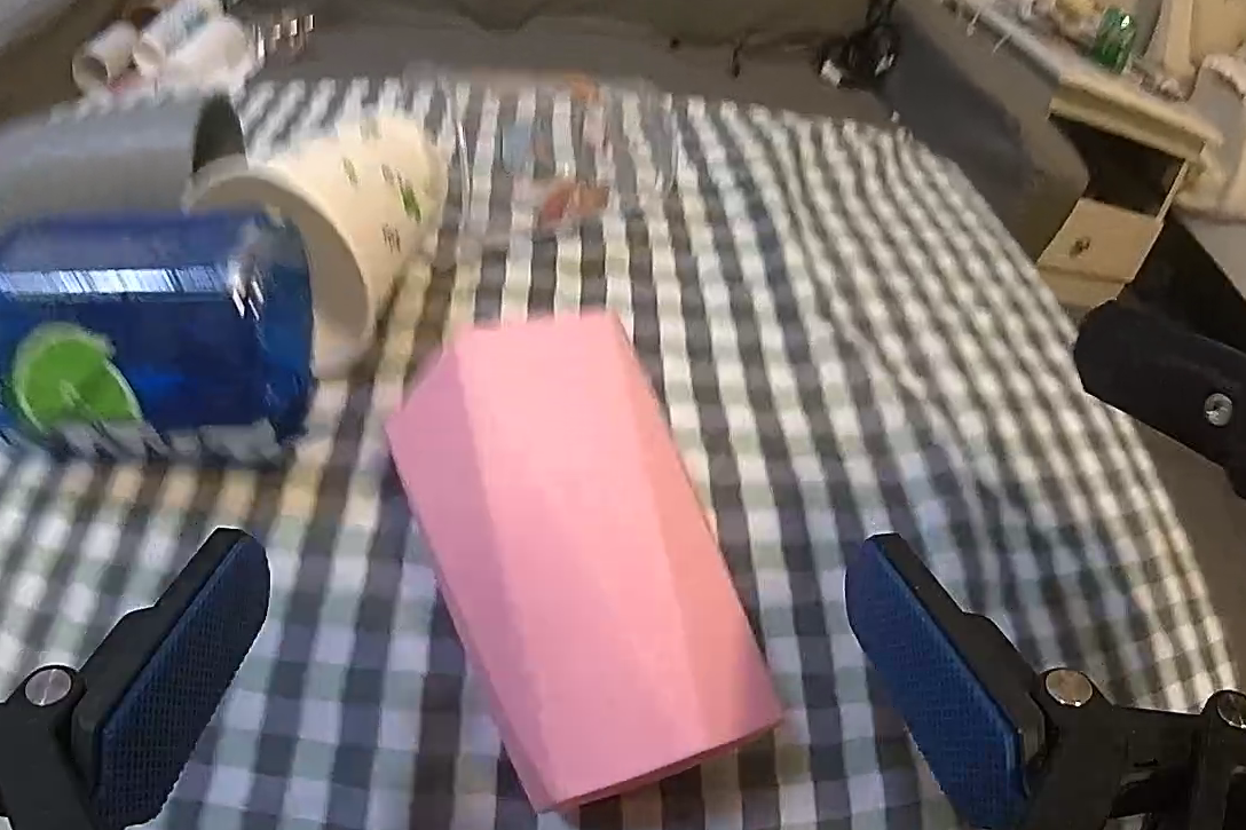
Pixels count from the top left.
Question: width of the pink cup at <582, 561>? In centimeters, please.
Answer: It measures about 5.4 cm.

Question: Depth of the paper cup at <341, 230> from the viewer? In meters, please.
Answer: Depth: 0.185 m.

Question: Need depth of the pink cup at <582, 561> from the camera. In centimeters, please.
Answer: Approximately 12.7 cm.

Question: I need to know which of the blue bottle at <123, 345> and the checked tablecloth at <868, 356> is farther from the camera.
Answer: Probably the checked tablecloth.

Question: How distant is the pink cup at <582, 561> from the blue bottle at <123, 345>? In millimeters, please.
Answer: 121 mm or so.

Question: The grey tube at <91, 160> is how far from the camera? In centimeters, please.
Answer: The camera is 19.6 cm from the grey tube at <91, 160>.

